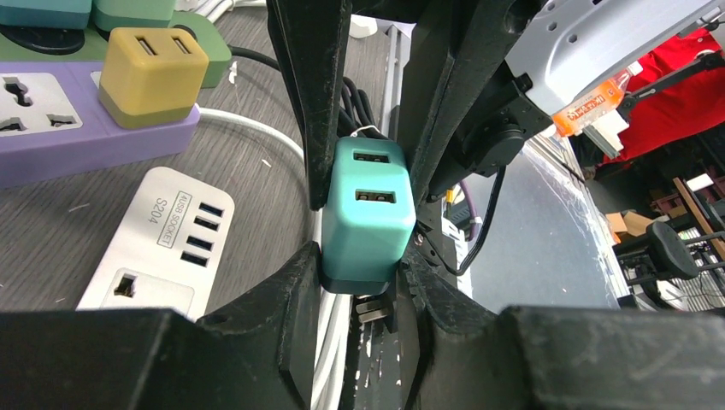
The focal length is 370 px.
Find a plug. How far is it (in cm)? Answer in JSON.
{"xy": [368, 215], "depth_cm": 10.8}
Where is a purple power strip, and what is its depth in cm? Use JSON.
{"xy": [44, 155], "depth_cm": 16.9}
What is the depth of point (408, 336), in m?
0.103
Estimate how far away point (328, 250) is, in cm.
12.0
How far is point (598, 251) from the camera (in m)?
0.675
